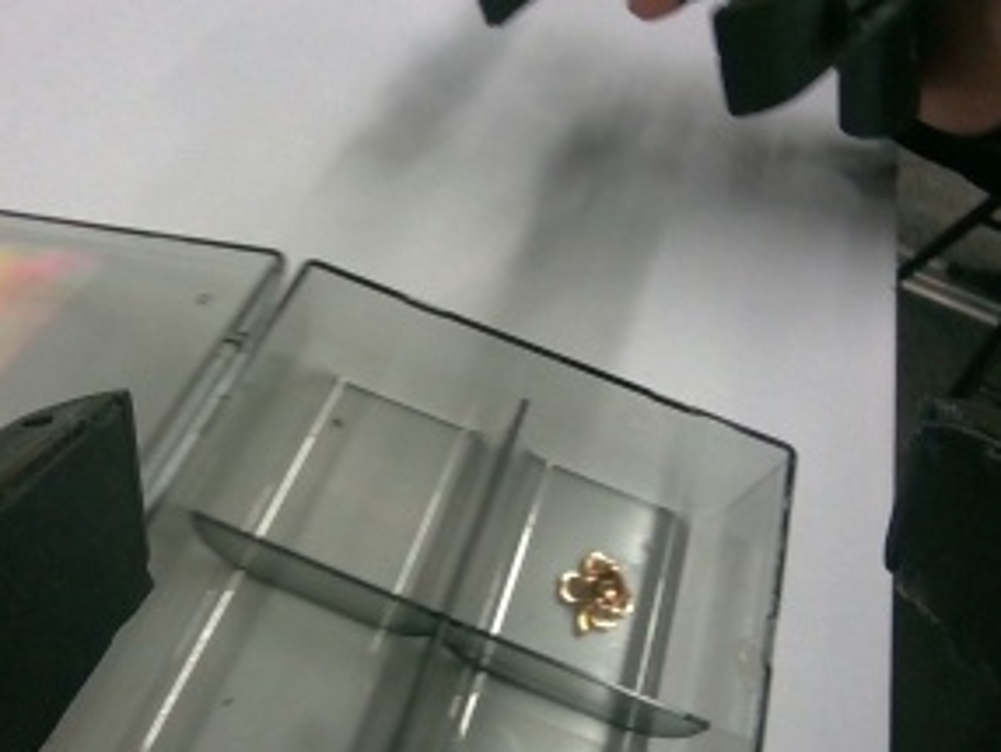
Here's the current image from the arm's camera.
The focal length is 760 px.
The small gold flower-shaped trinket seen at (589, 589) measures 1.5 cm across.
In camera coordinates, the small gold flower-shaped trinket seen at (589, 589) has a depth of 19.4 cm.
